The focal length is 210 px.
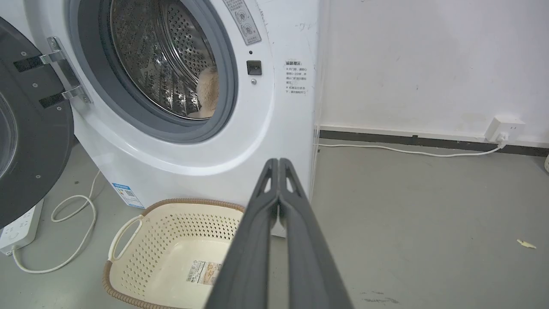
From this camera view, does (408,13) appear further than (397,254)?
Yes

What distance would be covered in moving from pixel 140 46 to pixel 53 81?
0.186 m

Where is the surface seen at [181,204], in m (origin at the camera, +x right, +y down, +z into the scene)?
(-0.239, 0.138, 0.555)

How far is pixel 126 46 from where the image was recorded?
47.2 centimetres

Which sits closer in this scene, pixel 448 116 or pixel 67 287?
pixel 67 287

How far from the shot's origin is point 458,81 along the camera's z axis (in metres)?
0.703

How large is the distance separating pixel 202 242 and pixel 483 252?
0.776 m

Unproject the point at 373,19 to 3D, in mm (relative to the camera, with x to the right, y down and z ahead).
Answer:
(325, -426, 660)

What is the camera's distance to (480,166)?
30.12 inches

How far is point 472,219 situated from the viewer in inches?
23.95

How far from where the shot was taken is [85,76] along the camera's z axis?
0.431 metres

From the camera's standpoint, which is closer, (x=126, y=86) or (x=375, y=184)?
(x=126, y=86)

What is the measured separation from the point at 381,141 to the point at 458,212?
0.375 meters

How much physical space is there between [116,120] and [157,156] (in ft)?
0.401

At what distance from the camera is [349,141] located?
93.2 centimetres

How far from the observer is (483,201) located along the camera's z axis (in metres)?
0.651

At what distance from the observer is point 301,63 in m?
0.287
